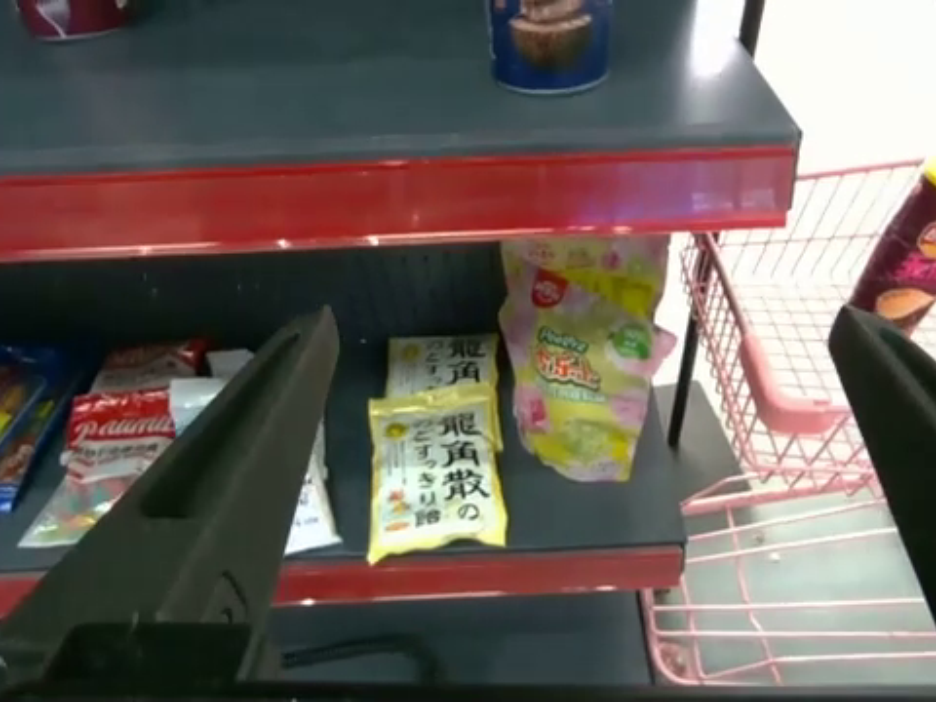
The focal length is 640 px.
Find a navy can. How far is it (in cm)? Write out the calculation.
Position in the image: (548, 32)
Opposite edges: (492, 46), (607, 46)
Size in pixels = 607 - 492 = 115 px
True size ≈ 6.0 cm
Distance from the camera = focal length * true size / size in pixels = 640 * 6.0 / 115 = 33.4 cm
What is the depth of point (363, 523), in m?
0.604
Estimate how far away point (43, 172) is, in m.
0.297
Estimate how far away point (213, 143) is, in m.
0.304
